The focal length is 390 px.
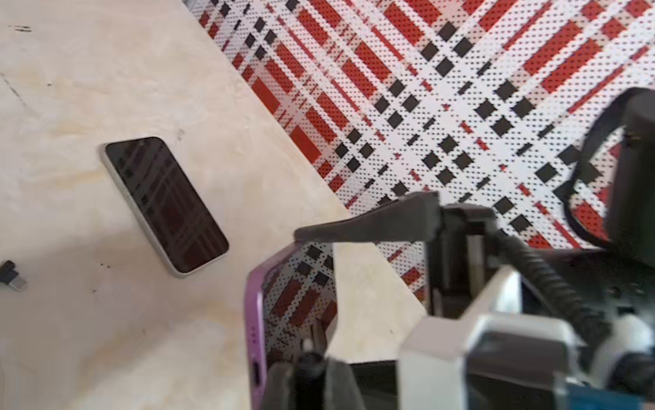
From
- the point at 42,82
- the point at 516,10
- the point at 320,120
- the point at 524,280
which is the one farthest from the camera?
the point at 320,120

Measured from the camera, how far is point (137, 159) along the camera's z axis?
392 millimetres

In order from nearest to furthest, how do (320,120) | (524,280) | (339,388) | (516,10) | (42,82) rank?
(339,388), (524,280), (42,82), (516,10), (320,120)

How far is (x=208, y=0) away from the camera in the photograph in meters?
0.72

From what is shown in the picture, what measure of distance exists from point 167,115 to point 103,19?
0.546 feet

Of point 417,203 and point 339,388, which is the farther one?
point 417,203

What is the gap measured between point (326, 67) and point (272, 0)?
15.1 centimetres

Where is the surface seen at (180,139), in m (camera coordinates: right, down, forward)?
(-0.180, -0.076, 0.466)

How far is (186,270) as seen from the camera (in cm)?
36.1

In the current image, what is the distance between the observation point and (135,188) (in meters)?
0.37

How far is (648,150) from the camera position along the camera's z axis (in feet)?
0.57

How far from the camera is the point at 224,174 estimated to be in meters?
0.48

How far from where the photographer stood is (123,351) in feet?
0.97

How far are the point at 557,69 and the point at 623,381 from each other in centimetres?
47.2

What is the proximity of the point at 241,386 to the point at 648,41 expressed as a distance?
21.72 inches

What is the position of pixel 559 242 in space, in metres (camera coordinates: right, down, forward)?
(0.310, 0.043, 0.557)

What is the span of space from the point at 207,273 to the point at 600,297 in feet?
1.01

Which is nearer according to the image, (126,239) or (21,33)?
(126,239)

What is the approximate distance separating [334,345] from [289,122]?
1.285ft

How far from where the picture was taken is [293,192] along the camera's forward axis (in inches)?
21.78

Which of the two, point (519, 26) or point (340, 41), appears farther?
point (340, 41)

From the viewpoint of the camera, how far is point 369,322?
500mm

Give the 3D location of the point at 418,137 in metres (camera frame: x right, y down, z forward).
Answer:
(0.137, -0.099, 0.604)
